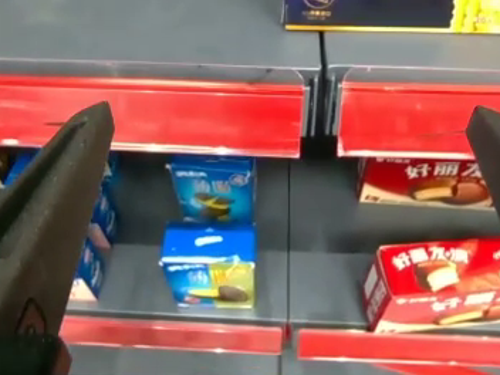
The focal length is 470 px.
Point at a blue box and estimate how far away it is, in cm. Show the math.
Location: (208, 262)
Edges: (161, 265), (254, 265)
Apparent size = 254 - 161 = 93 px
True size ≈ 9.6 cm
Depth = focal length * true size / apparent size = 470 * 9.6 / 93 = 48.5 cm
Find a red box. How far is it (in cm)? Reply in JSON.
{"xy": [438, 283], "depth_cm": 47.0}
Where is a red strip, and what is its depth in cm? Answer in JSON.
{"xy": [182, 117], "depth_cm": 24.8}
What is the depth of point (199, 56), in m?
0.249
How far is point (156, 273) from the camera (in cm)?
58.1
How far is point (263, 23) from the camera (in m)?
0.266
